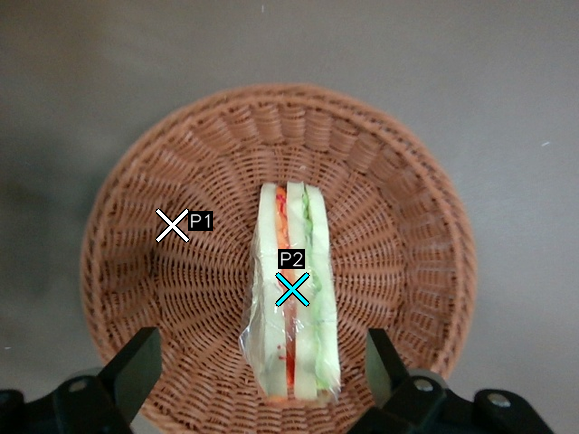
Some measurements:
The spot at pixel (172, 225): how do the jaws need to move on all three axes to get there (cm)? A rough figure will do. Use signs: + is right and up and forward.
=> (-9, +3, +14)
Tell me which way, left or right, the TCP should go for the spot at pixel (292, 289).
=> right
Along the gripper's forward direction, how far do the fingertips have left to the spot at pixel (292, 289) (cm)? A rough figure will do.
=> 6
